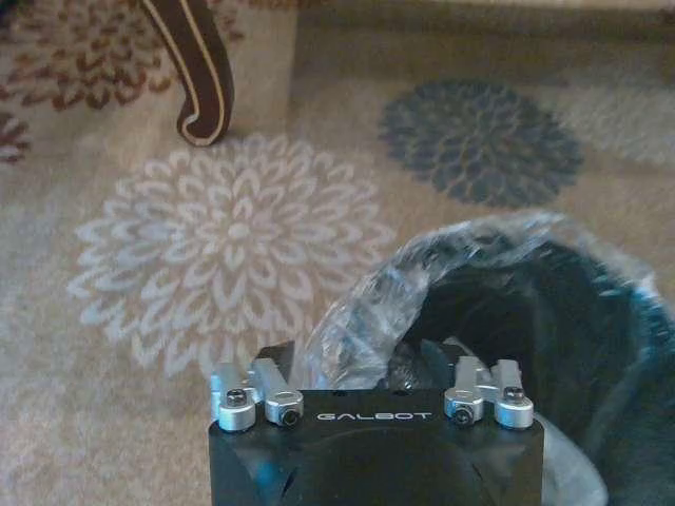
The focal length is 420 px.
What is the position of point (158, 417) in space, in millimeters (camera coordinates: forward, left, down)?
(451, 197, 174)

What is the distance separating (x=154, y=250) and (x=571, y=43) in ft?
3.475

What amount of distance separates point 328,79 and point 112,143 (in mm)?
432

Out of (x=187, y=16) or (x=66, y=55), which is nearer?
(x=187, y=16)

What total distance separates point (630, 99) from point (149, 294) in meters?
0.998

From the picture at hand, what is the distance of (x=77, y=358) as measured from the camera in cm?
48.5

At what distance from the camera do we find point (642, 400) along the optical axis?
24.6 cm

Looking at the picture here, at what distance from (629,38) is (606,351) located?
44.46 inches

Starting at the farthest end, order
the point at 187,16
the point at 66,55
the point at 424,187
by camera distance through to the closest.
the point at 66,55, the point at 424,187, the point at 187,16

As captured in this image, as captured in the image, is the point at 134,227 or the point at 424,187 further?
the point at 424,187

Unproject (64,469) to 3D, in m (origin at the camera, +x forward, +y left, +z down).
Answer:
(0.417, 0.278, 0.213)

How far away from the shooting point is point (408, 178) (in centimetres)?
69.4

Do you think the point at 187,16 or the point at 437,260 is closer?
the point at 437,260

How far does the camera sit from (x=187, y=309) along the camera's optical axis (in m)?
0.531

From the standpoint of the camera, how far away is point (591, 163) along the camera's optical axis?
29.16 inches

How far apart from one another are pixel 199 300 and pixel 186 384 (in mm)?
110

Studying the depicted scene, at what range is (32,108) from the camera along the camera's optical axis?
752mm

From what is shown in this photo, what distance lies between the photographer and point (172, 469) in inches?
16.64

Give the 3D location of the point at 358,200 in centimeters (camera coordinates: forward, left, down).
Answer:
(65.8, -2.9, -9.2)

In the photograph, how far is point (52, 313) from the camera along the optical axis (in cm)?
51.7

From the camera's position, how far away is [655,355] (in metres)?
0.244

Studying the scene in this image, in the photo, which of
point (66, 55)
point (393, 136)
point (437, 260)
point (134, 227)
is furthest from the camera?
point (66, 55)

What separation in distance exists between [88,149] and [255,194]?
0.308 metres
